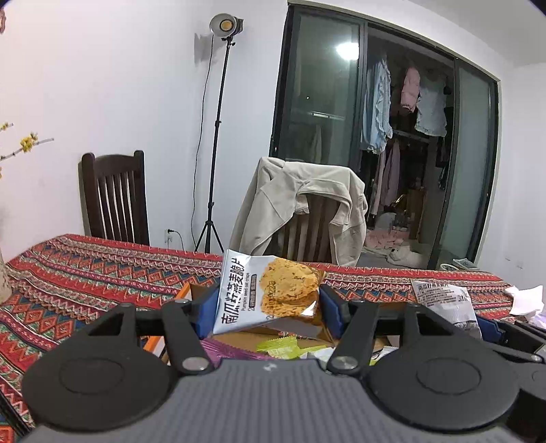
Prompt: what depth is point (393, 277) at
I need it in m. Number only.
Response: 0.57

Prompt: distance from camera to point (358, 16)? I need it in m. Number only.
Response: 1.50

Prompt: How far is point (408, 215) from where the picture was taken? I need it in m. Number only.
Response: 3.58

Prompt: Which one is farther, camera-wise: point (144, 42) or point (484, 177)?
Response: point (484, 177)

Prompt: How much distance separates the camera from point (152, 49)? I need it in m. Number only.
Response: 0.88

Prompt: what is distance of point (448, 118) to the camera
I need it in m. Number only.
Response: 2.32

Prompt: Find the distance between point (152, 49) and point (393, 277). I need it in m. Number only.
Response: 1.31

